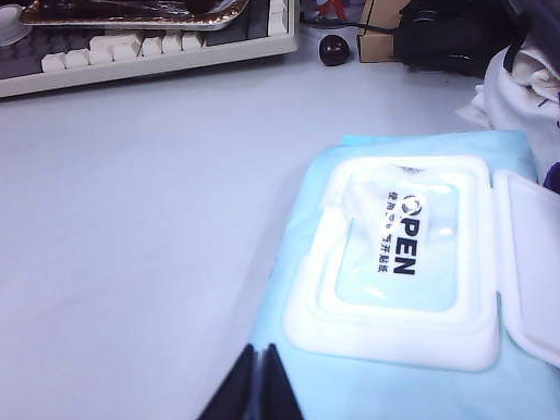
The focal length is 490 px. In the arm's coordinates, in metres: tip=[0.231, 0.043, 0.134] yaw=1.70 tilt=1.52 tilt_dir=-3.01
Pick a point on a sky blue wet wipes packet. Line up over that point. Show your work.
Sky blue wet wipes packet: pixel (409, 394)
Going straight down, the gripper lands: below the picture
Gap right in the picture ≈ 0.032 m
Gap up in the picture ≈ 0.043 m
Picture right, in the arm's axes = (cos(yaw), sin(yaw)) = (cos(1.70), sin(1.70)) = (-0.129, 0.992)
Picture up, in the arm's axes = (-sin(yaw), cos(yaw)) = (-0.992, -0.129)
Move = gap right × picture right + gap up × picture up = 0.032 × (-0.129, 0.992) + 0.043 × (-0.992, -0.129) = (-0.047, 0.026) m
Goal = tip + move = (0.231, 0.043) + (-0.047, 0.026) = (0.184, 0.069) m
Distance to move = √((-0.047)² + 0.026²) = 0.054 m
Lined up to begin with (within 0.02 m)? 0.054 ≥ 0.02, so no
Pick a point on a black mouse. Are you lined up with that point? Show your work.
Black mouse: pixel (440, 28)
Going straight down, the gripper lands: below the picture
Gap right in the picture ≈ 0.101 m
Gap up in the picture ≈ 0.330 m
Picture right, in the arm's axes = (cos(yaw), sin(yaw)) = (cos(1.70), sin(1.70)) = (-0.129, 0.992)
Picture up, in the arm's axes = (-sin(yaw), cos(yaw)) = (-0.992, -0.129)
Move = gap right × picture right + gap up × picture up = 0.101 × (-0.129, 0.992) + 0.330 × (-0.992, -0.129) = (-0.340, 0.058) m
Goal = tip + move = (0.231, 0.043) + (-0.340, 0.058) = (-0.109, 0.101) m
Distance to move = √((-0.340)² + 0.058²) = 0.345 m
Lined up (within 0.02 m)? 0.345 ≥ 0.02, so no
